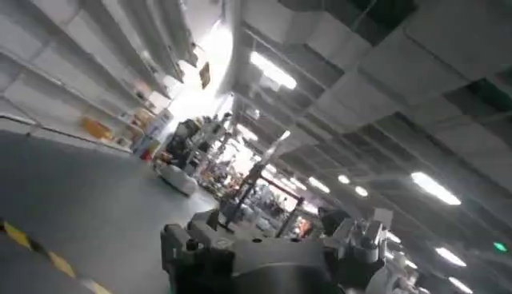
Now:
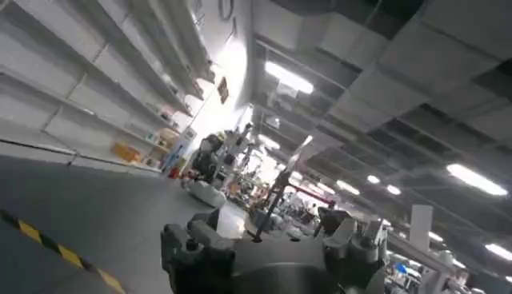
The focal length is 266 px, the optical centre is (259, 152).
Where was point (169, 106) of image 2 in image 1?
[146, 85]
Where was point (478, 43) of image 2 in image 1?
[453, 61]
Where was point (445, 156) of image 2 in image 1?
[411, 164]
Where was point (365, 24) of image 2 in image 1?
[352, 27]
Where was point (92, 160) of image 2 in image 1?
[55, 133]
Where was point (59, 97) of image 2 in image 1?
[22, 62]
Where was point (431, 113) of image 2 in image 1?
[404, 122]
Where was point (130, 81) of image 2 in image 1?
[105, 53]
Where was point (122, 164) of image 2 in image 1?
[90, 141]
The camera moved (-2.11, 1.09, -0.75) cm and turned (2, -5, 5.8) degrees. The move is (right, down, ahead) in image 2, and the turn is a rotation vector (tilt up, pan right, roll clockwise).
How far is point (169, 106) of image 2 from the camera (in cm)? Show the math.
Same point in image 1: (146, 85)
Lens distortion: small
Without the rotation = (146, 85) rotated by (-2, 5, -5.8) degrees = (168, 107)
Disparity in x = 168 − 169 = -1 px, too small to triangulate
Depth ≈ 371.8 cm
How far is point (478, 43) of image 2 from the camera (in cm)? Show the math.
Same point in image 1: (453, 61)
Lens distortion: small
Without the rotation = (453, 61) rotated by (-2, 5, -5.8) degrees = (477, 44)
Disparity in x = 477 − 478 = -1 px, too small to triangulate
Depth ≈ 282.6 cm
